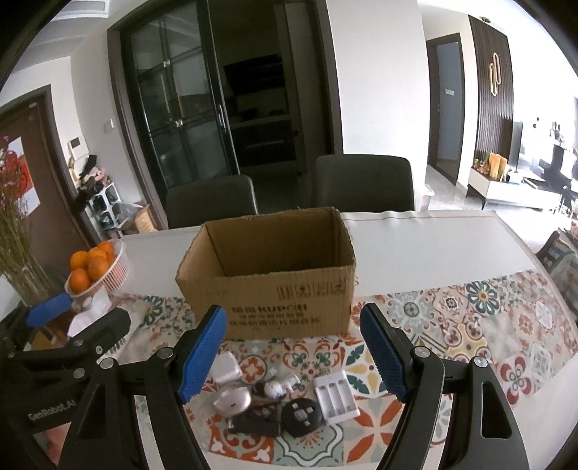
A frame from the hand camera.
Give me the range from the camera to the black round plug at (301, 417). In centimetres, please. 22.2 centimeters
How far into the scene is the white battery holder at (335, 396), counting from the camera (centimetres)? 25.5 centimeters
In terms of distance from the camera, does the white square adapter at (226, 372) exceed the dark ridged bar at (254, 423)? (Y/N) Y
What depth does the camera see the white oval case at (233, 400) at (centimetres)? 24.6 centimeters
Is the cardboard box at (267, 282) nearer to the point the photo was taken from than the spot at pixel (121, 193)? (Y/N) Y
Verify: the spot at pixel (300, 71) has smaller depth from the camera than the spot at pixel (344, 329). (Y/N) N
